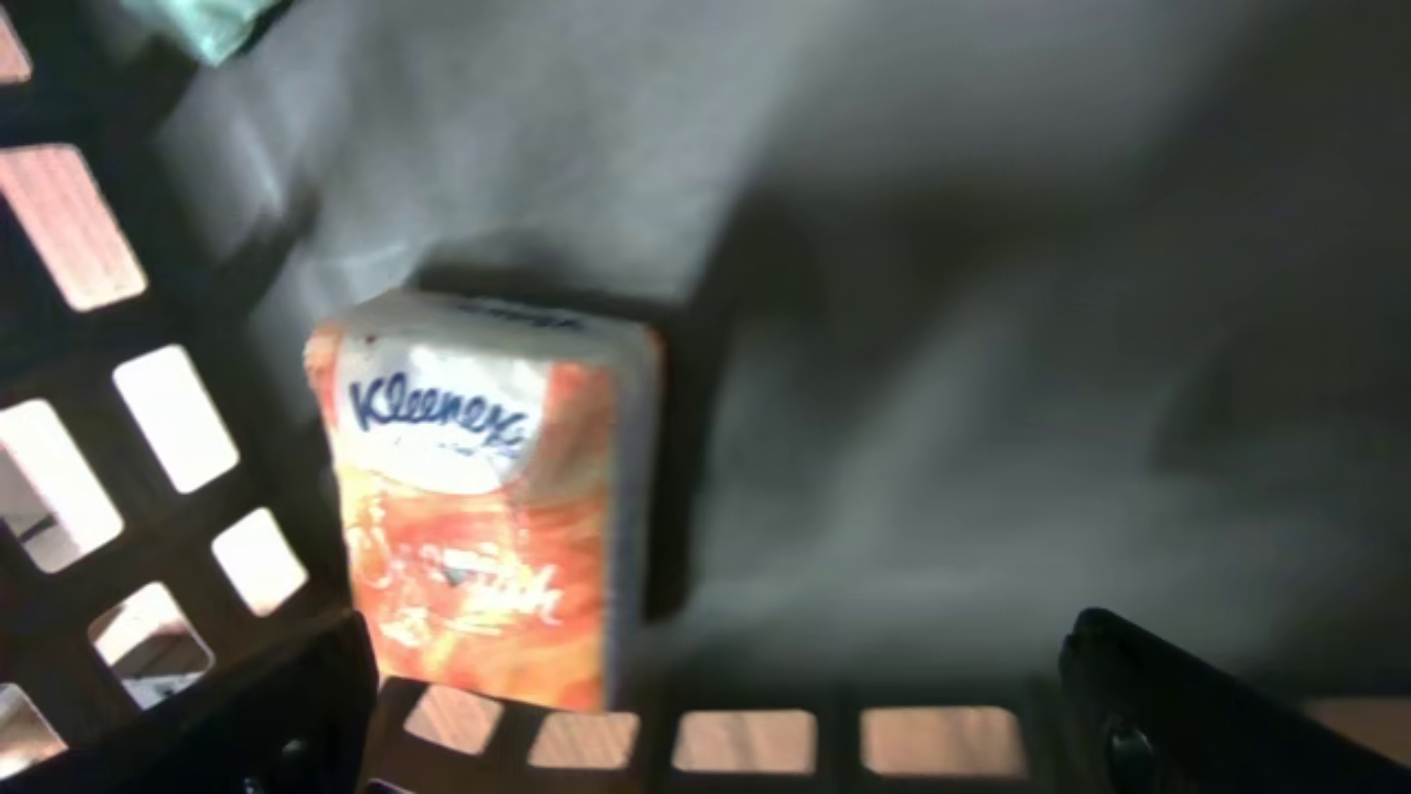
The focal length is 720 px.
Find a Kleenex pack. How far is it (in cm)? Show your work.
Pixel: (490, 497)
Endpoints: (337, 483), (644, 517)
Span in the image = √((644 - 337)² + (517 - 483)²) = 309 px
True span ≈ 5.4 cm
Distance from the camera = focal length · true span / span in the image = 720 · 5.4 / 309 = 12.6 cm
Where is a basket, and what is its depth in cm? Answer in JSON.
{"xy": [995, 331], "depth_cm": 11.9}
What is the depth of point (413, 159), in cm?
12.8
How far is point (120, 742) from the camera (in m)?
0.061
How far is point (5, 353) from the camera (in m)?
0.109
